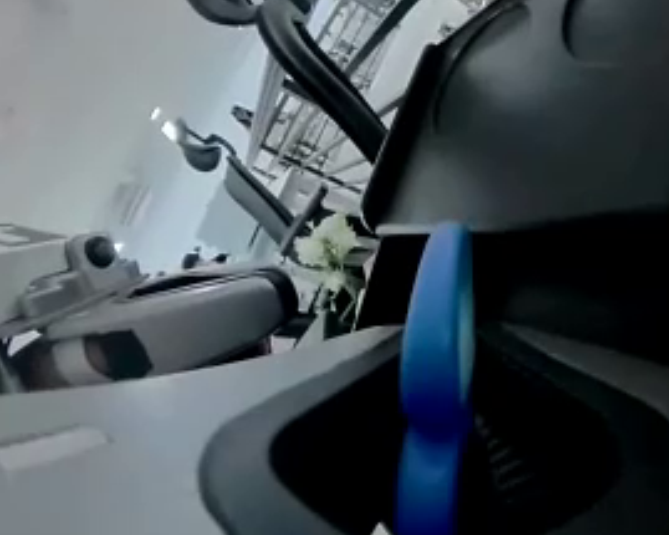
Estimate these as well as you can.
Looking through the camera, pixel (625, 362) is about 0.077 m away.
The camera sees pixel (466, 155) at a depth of 0.148 m.
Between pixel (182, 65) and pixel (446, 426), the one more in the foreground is pixel (446, 426).
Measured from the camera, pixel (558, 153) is 0.095 m away.
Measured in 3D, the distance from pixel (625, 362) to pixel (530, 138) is 0.077 m.
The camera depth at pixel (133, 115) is 4.099 m.
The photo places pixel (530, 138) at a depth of 0.109 m.
